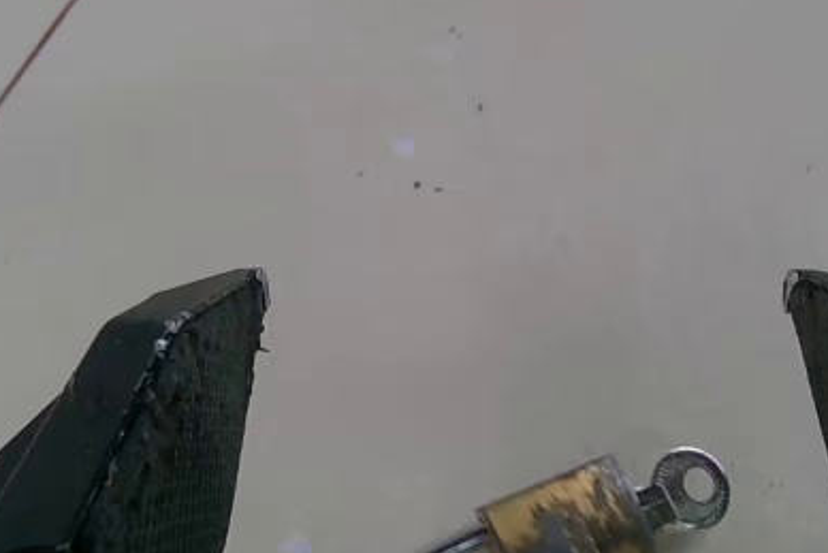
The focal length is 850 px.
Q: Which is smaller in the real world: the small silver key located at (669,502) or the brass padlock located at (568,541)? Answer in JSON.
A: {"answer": "small silver key"}
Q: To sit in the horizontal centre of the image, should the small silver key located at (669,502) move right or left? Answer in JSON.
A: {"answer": "left"}
